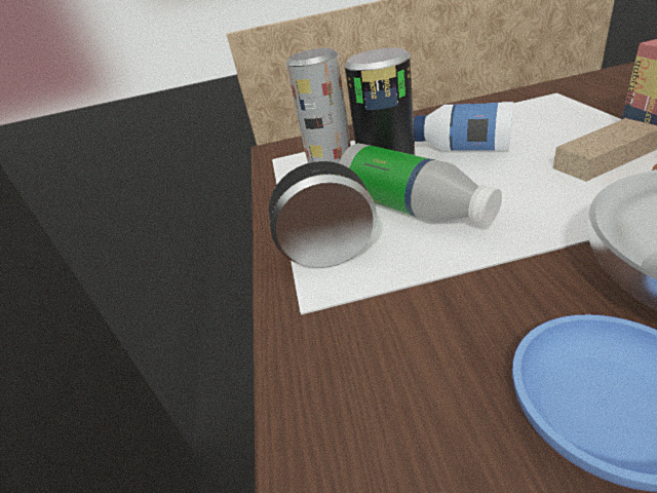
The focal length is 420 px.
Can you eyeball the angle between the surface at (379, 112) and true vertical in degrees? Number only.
0
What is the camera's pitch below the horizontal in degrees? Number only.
35
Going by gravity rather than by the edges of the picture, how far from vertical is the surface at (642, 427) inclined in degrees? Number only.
90
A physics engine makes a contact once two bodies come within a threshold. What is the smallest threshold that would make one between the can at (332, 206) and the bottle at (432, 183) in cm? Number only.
3.1
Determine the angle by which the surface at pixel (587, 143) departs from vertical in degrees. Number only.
90
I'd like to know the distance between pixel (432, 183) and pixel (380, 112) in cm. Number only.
11.4
